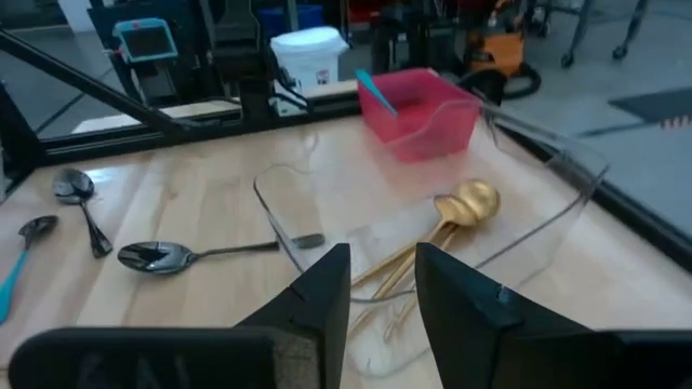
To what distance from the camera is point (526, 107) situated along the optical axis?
249.5cm

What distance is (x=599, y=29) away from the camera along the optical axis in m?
3.834

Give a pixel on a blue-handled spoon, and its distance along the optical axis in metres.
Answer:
(377,96), 0.542 metres

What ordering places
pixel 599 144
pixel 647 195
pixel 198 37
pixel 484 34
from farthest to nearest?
pixel 484 34 > pixel 198 37 > pixel 599 144 > pixel 647 195

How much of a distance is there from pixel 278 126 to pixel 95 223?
0.298 meters

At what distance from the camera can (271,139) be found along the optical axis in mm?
565

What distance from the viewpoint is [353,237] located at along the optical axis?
1.219 ft

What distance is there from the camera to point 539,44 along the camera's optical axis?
362.8 centimetres

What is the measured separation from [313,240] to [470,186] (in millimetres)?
180

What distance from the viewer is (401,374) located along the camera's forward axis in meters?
0.252

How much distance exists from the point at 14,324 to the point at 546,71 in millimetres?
3607

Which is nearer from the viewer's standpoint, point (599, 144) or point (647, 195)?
point (647, 195)

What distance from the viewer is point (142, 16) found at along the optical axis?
6.876ft

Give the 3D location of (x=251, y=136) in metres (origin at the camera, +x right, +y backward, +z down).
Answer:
(-0.159, -0.582, -0.099)

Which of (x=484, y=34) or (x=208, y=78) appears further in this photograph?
(x=484, y=34)

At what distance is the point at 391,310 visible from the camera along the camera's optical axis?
0.968 ft

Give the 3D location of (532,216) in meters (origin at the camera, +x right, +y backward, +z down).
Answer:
(0.201, -0.376, 0.022)

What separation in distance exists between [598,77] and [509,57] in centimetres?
78.7
